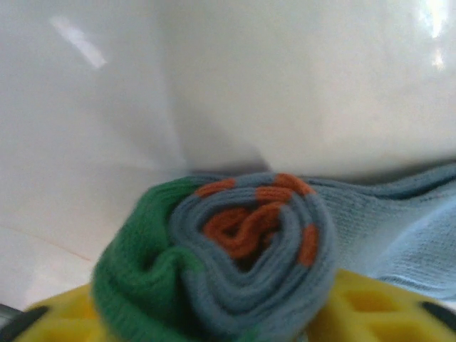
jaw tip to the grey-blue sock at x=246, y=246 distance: 0.022 m.
